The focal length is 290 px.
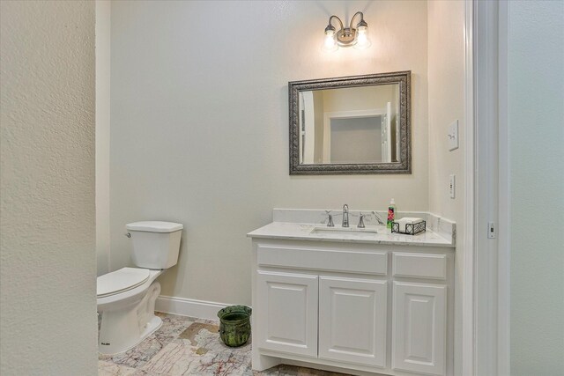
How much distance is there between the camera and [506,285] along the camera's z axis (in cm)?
112

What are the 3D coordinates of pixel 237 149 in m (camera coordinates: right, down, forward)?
(-0.35, -0.30, 2.22)

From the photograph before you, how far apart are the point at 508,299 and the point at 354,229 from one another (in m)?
0.89

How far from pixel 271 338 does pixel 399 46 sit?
79.6 inches

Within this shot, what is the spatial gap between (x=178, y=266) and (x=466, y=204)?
209 cm

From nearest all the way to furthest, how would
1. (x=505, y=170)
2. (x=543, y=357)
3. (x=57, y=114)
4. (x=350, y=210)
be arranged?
1. (x=57, y=114)
2. (x=505, y=170)
3. (x=543, y=357)
4. (x=350, y=210)

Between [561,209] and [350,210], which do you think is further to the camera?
[350,210]

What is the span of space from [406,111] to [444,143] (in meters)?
0.43

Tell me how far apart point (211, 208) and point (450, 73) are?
1800 millimetres

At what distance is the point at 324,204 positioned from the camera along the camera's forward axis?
206cm

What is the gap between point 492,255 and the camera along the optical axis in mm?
1129

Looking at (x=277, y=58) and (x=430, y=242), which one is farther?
(x=277, y=58)

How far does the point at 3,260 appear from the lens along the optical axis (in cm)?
39

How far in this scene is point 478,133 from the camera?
1.13m

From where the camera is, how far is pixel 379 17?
1.95 metres

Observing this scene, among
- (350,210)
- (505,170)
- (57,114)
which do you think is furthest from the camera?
(350,210)

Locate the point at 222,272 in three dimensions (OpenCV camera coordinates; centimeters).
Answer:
(-47, 67, 227)

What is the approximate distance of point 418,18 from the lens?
188cm

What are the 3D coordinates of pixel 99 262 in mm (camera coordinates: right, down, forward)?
(-1563, 640, 2439)

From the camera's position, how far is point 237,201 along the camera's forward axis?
2223 mm

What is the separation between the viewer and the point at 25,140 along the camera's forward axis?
0.42m

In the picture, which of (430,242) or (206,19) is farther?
(206,19)

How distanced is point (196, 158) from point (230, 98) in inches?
21.5
